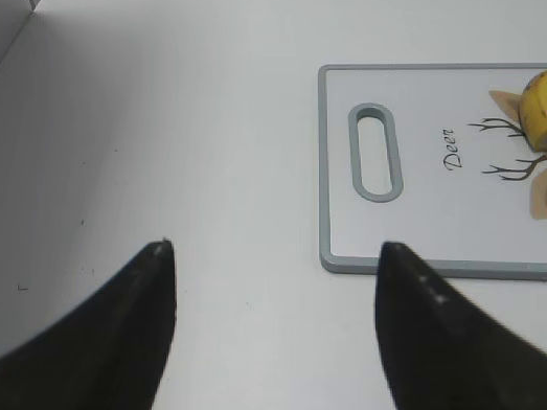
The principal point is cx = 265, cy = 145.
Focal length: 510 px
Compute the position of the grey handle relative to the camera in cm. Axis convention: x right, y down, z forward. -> [9.9, -3.1, 48.0]
